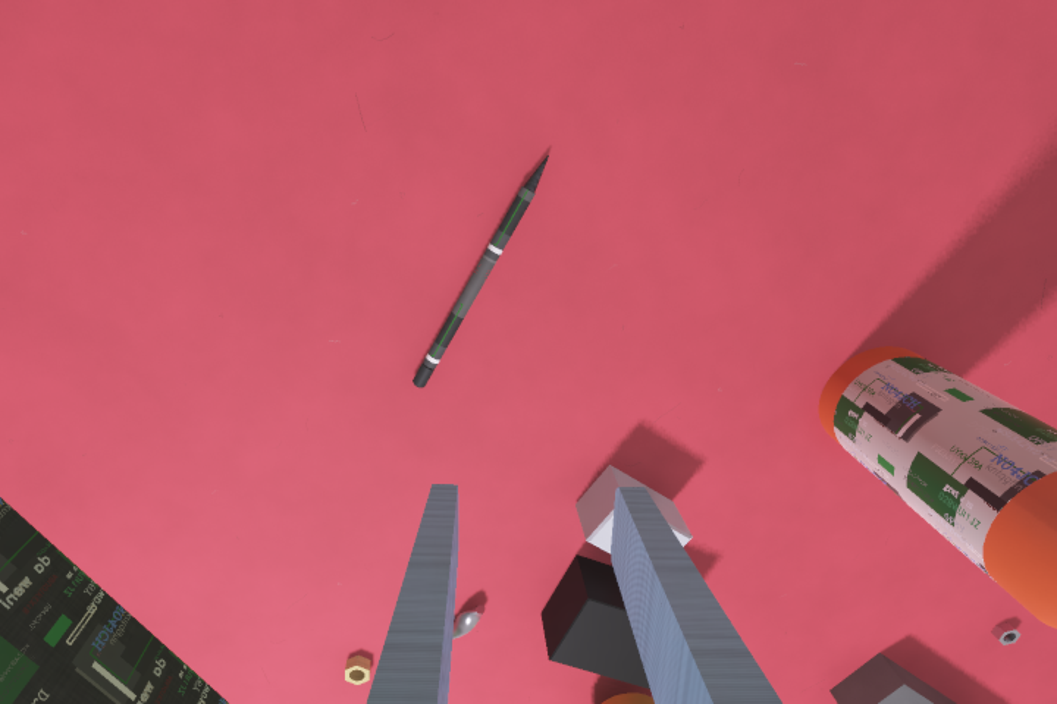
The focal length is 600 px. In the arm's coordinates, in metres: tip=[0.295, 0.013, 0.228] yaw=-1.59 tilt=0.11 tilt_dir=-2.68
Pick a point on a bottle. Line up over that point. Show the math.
Bottle: at (978, 477)
Going straight down, the gripper lands at: (485, 261)
Gap right in the picture ≈ 0.196 m
Gap up in the picture ≈ -0.068 m
Picture right, in the arm's axes = (cos(yaw), sin(yaw)) = (cos(-1.59), sin(-1.59)) = (-0.019, -1.000)
Picture up, in the arm's axes = (-sin(yaw), cos(yaw)) = (1.000, -0.019)
Move = gap right × picture right + gap up × picture up = 0.196 × (-0.019, -1.000) + (-0.068) × (1.000, -0.019) = (-0.072, -0.195) m
Goal = tip + move = (0.295, 0.013) + (-0.072, -0.195) = (0.223, -0.182) m
Length of the move = √((-0.072)² + (-0.195)²) = 0.208 m
Lined up before moving (within 0.02 m)? 0.208 ≥ 0.02, so no
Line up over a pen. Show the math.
Pen: at (479, 276)
Going straight down, the gripper lands at: (485, 261)
Gap right in the picture ≈ -0.003 m
Gap up in the picture ≈ -0.008 m
Picture right, in the arm's axes = (cos(yaw), sin(yaw)) = (cos(-1.59), sin(-1.59)) = (-0.019, -1.000)
Picture up, in the arm's axes = (-sin(yaw), cos(yaw)) = (1.000, -0.019)
Move = gap right × picture right + gap up × picture up = -0.003 × (-0.019, -1.000) + (-0.008) × (1.000, -0.019) = (-0.008, 0.003) m
Goal = tip + move = (0.295, 0.013) + (-0.008, 0.003) = (0.287, 0.016) m
Length of the move = √((-0.008)² + 0.003²) = 0.009 m
Lined up before moving (within 0.02 m)? 0.009 < 0.02, so yes
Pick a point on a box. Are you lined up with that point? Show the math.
Box: at (592, 624)
Going straight down, the gripper lands at: (485, 261)
Gap right in the picture ≈ 0.063 m
Gap up in the picture ≈ -0.211 m
Picture right, in the arm's axes = (cos(yaw), sin(yaw)) = (cos(-1.59), sin(-1.59)) = (-0.019, -1.000)
Picture up, in the arm's axes = (-sin(yaw), cos(yaw)) = (1.000, -0.019)
Move = gap right × picture right + gap up × picture up = 0.063 × (-0.019, -1.000) + (-0.211) × (1.000, -0.019) = (-0.212, -0.059) m
Goal = tip + move = (0.295, 0.013) + (-0.212, -0.059) = (0.083, -0.046) m
Length of the move = √((-0.212)² + (-0.059)²) = 0.220 m
Lined up (within 0.02 m)? 0.220 ≥ 0.02, so no
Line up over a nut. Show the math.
Nut: at (357, 669)
Going straight down, the gripper lands at: (485, 261)
Gap right in the picture ≈ -0.083 m
Gap up in the picture ≈ -0.278 m
Picture right, in the arm's axes = (cos(yaw), sin(yaw)) = (cos(-1.59), sin(-1.59)) = (-0.019, -1.000)
Picture up, in the arm's axes = (-sin(yaw), cos(yaw)) = (1.000, -0.019)
Move = gap right × picture right + gap up × picture up = -0.083 × (-0.019, -1.000) + (-0.278) × (1.000, -0.019) = (-0.276, 0.088) m
Goal = tip + move = (0.295, 0.013) + (-0.276, 0.088) = (0.019, 0.101) m
Length of the move = √((-0.276)² + 0.088²) = 0.290 m
Lined up before moving (within 0.02 m)? 0.290 ≥ 0.02, so no
